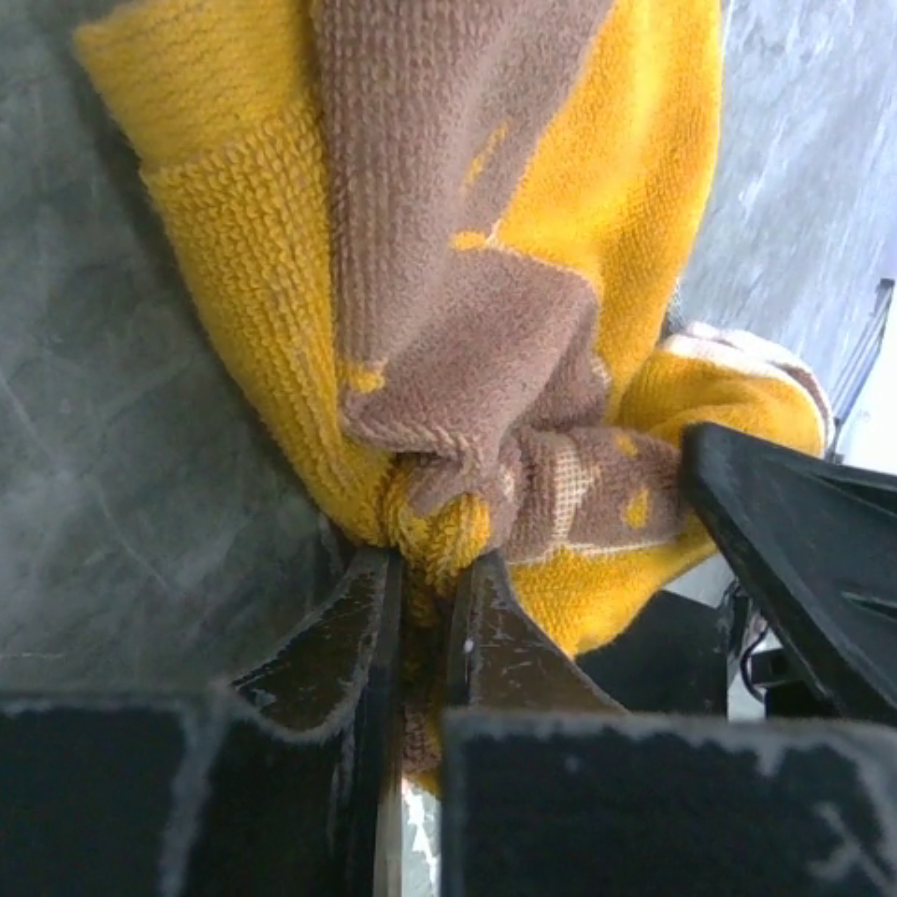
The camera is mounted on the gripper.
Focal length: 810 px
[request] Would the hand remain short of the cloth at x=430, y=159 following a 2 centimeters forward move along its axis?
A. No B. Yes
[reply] A
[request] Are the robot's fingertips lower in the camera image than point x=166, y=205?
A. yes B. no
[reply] A
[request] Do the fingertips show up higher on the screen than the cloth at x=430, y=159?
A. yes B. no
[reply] B
